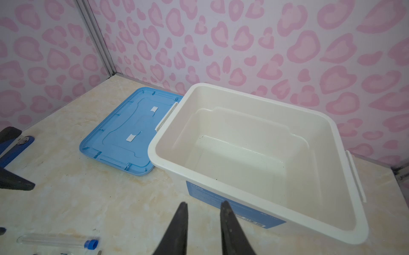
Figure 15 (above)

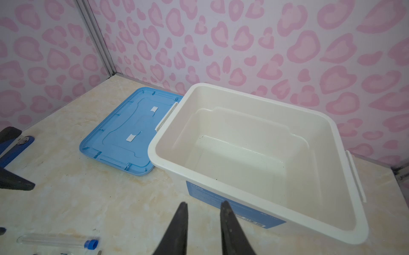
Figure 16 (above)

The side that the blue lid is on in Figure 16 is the left.
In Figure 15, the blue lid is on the left.
